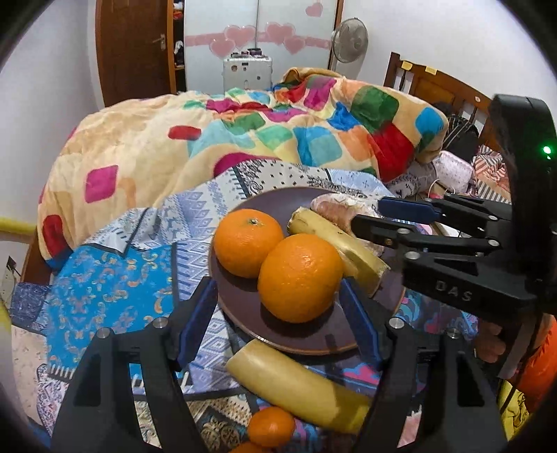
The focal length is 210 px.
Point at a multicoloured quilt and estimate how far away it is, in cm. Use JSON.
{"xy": [134, 153], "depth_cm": 37.1}
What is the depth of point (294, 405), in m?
0.103
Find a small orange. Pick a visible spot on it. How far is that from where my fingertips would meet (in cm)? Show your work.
Where the fingertips would meet: at (278, 280), depth ≈ 13.1 cm
Small orange: at (246, 235), depth ≈ 16.8 cm
Ahead = object depth - fingertip depth = 16.8 - 13.1 = 3.7 cm
Right of the fingertips ≈ -2.6 cm
Down from the fingertips ≈ -2.7 cm
Total distance = √(ahead² + right² + down²) = √(3.7² + (-2.6)² + (-2.7)²) = 5.3 cm
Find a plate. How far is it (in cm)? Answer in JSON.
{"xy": [327, 334], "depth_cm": 15.2}
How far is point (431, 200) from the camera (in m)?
0.150
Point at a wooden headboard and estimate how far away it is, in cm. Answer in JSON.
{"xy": [432, 85], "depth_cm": 86.2}
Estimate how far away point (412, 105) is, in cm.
44.8
